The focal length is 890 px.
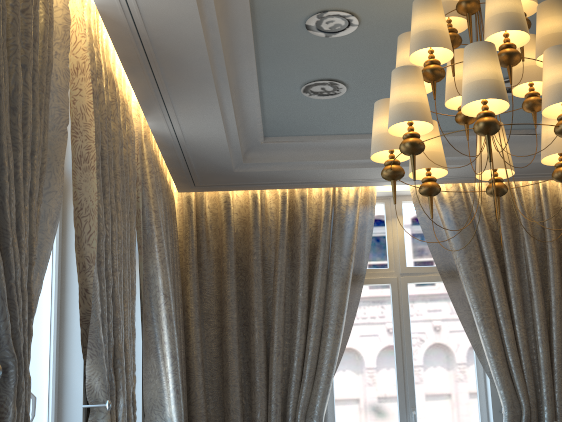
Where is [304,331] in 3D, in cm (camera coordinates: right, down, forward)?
(26, 134, 980)

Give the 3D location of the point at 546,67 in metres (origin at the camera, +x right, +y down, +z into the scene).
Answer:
(1.45, -0.79, 4.78)

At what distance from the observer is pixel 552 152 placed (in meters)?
5.46

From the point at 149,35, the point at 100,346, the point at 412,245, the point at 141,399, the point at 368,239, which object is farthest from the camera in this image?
the point at 412,245

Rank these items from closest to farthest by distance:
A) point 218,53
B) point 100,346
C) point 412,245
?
point 100,346 → point 218,53 → point 412,245

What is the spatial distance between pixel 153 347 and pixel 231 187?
7.76ft

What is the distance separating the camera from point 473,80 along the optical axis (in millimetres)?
4645

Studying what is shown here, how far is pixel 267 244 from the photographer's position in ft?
33.9

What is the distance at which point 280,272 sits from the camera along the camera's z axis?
9.98 m

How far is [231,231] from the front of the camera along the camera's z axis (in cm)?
1017

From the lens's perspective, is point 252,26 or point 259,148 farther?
point 259,148

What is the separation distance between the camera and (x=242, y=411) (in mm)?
9577

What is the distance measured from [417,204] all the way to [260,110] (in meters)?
2.66

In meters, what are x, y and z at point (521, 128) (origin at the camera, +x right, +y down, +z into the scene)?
(2.56, -0.88, 9.33)

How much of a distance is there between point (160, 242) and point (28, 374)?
4207mm

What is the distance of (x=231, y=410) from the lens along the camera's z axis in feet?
31.3

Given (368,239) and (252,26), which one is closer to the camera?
(252,26)

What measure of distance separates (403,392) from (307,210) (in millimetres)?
2369

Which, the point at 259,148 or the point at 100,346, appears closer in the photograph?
the point at 100,346

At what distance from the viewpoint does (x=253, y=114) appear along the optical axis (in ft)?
28.4

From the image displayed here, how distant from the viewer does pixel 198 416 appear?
9.52 m

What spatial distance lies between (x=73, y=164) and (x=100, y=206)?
35 centimetres

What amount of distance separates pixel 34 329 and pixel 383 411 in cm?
1097
